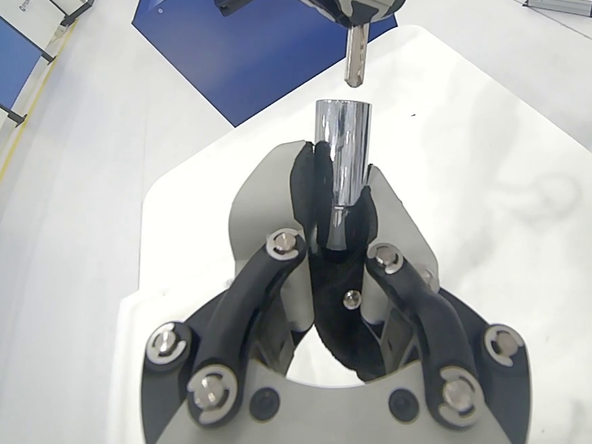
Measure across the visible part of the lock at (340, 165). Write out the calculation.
Real size ≈ 3.9 cm
Opposite edges: (339, 208), (343, 100)
Size in the image = √((343 − 339)² + (208 − 100)²) = 108 px
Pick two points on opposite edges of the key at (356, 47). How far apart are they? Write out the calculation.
Real size ≈ 2.0 cm
Opposite edges: (352, 87), (359, 25)
Size in the image = √((359 − 352)² + (87 − 25)²) = 62 px
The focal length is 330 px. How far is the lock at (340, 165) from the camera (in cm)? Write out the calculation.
Depth = focal length × real size ÷ size in the image = 330 × 3.9 ÷ 108 = 11.9 cm
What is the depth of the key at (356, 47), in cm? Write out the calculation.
Depth = focal length × real size ÷ size in the image = 330 × 2.0 ÷ 62 = 10.6 cm
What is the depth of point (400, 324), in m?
0.082
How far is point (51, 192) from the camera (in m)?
2.144
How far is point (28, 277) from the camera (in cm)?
173.2
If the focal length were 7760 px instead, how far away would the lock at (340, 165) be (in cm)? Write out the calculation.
Depth = focal length × real size ÷ size in the image = 7760 × 3.9 ÷ 108 = 280.2 cm
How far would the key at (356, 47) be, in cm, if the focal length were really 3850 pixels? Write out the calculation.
Depth = focal length × real size ÷ size in the image = 3850 × 2.0 ÷ 62 = 124.2 cm
